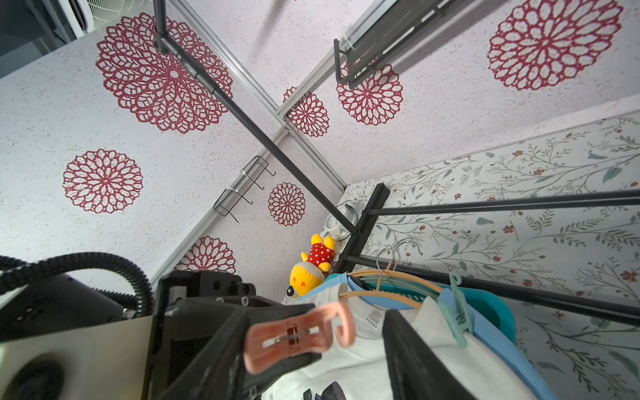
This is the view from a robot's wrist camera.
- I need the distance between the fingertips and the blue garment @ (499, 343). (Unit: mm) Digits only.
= 236
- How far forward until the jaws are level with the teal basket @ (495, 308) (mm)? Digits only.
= 119
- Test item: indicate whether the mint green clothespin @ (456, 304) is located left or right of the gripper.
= right
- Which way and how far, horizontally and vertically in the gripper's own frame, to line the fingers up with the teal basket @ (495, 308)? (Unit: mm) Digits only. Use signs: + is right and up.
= [208, -139]
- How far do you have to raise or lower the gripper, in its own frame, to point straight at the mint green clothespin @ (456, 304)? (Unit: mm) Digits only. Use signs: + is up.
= -127
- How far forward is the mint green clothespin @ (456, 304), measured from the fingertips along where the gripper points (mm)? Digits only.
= 113
